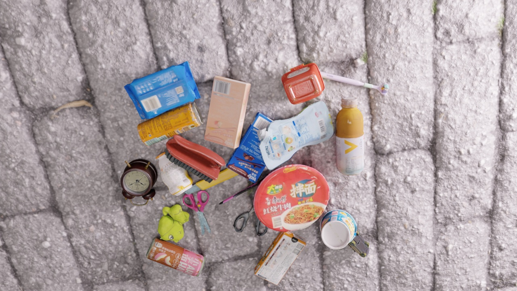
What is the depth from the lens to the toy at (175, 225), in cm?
96.8
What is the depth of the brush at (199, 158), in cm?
89.2
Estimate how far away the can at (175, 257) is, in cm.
98.3
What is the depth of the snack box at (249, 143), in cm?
91.6
